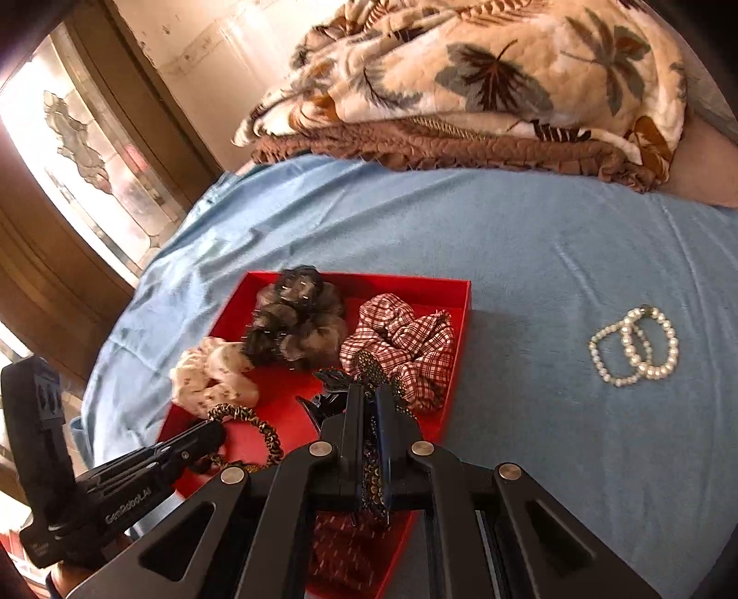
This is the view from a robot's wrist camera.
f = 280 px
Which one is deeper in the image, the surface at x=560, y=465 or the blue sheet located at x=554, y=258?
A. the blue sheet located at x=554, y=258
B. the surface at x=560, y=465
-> A. the blue sheet located at x=554, y=258
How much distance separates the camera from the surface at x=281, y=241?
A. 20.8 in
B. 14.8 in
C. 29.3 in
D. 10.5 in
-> B. 14.8 in
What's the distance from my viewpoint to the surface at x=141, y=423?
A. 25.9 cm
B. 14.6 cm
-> A. 25.9 cm
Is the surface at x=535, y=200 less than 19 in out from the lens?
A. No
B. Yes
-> B. Yes
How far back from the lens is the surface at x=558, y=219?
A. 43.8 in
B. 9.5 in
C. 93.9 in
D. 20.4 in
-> B. 9.5 in
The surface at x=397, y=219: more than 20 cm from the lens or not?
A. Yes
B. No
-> A. Yes
